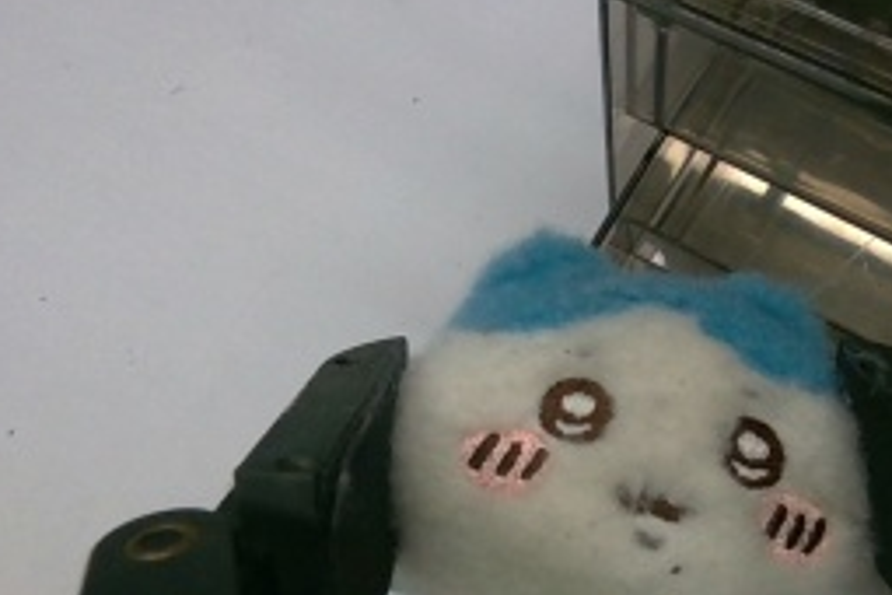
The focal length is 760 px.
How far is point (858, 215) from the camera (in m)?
0.12
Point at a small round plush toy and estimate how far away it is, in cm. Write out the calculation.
Pixel: (631, 477)
Edge pixels: (396, 425), (865, 503)
Apparent span = √((865 − 396)² + (503 − 425)²) = 475 px
Actual span ≈ 5.4 cm
Distance = focal length × actual span ÷ apparent span = 760 × 5.4 ÷ 475 = 8.6 cm
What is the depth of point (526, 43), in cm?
22.6
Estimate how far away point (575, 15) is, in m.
0.23
